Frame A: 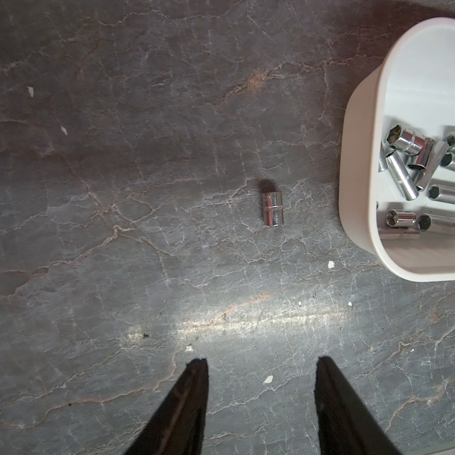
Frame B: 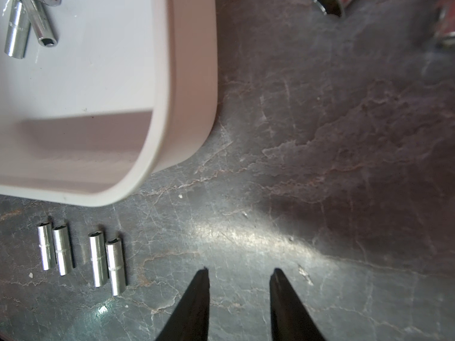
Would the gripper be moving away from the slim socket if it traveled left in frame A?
yes

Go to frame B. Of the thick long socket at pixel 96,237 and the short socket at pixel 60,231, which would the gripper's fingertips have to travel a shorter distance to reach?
the thick long socket

